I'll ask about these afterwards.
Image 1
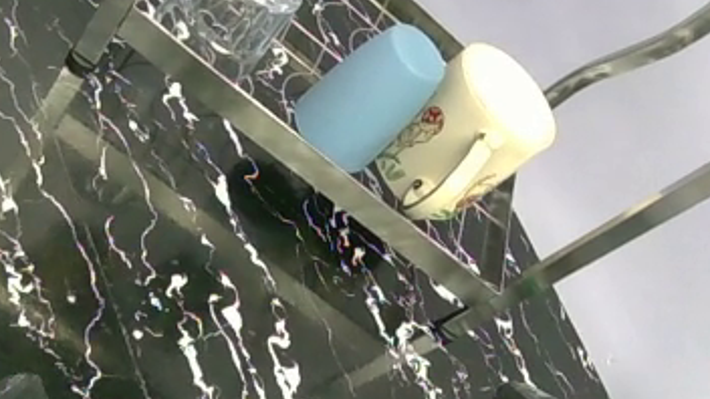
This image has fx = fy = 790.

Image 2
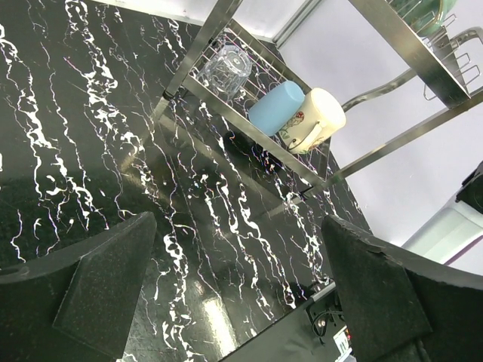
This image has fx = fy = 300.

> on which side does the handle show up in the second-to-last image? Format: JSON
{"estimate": "right"}
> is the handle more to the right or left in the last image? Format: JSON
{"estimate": "right"}
